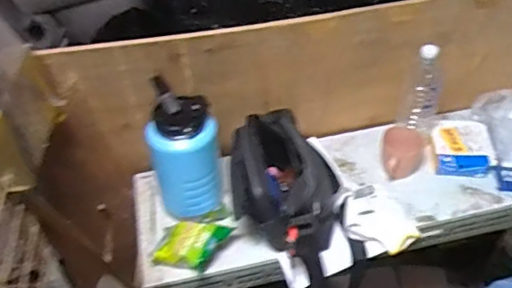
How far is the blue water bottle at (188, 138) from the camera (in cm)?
96.7
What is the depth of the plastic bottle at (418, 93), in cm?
108.8
